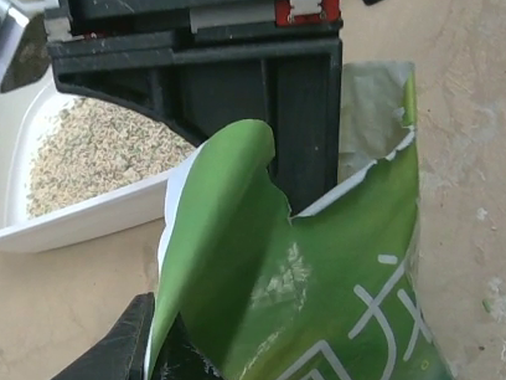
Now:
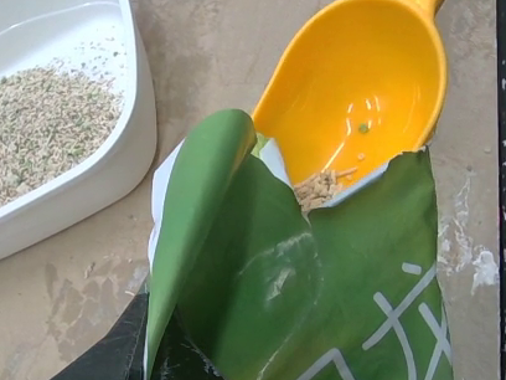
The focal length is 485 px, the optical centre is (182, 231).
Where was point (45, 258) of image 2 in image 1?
[144, 241]
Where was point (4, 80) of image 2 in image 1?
hidden
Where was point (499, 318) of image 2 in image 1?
out of view
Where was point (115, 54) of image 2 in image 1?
hidden
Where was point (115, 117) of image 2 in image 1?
hidden
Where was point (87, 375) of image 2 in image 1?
on the gripper
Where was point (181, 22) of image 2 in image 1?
hidden
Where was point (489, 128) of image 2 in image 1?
out of view
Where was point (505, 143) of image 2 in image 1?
out of view
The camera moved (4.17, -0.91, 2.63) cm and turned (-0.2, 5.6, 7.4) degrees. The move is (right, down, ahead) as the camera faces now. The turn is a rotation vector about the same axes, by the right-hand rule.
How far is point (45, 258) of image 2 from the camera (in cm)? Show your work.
Same point in image 1: (144, 241)
Lens distortion: small
Corrected for the turn = (144, 241) rotated by (0.2, -5.6, -7.4) degrees = (97, 247)
Parallax in x = 97 - 45 = 52 px
Pixels from centre = 97 - 182 = -85 px
Depth = (focal length * move right - pixels from centre * move ahead) / parallax = (485 * 4.17 - (-85) * 2.63) / 52 = (2022.45 - (-223.55)) / 52 = 2246 / 52 = 43.2 cm
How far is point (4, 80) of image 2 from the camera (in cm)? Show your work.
Same point in image 1: hidden, so can't triangulate
Depth by eye ≈ 54.2 cm
